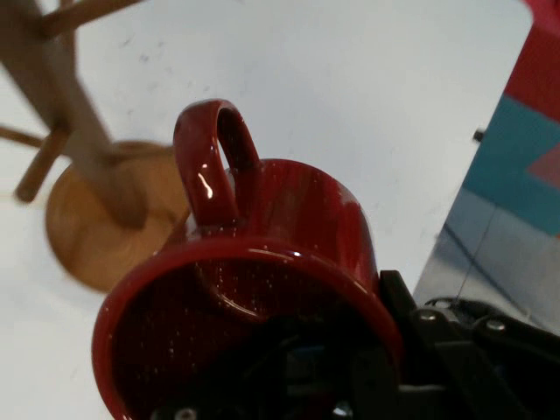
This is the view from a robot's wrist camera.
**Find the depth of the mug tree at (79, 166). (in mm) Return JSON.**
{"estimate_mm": 333}

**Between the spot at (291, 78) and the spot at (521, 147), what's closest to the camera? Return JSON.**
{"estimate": "spot at (291, 78)"}

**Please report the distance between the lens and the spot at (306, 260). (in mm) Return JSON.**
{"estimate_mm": 123}

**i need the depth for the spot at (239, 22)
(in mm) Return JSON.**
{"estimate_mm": 569}

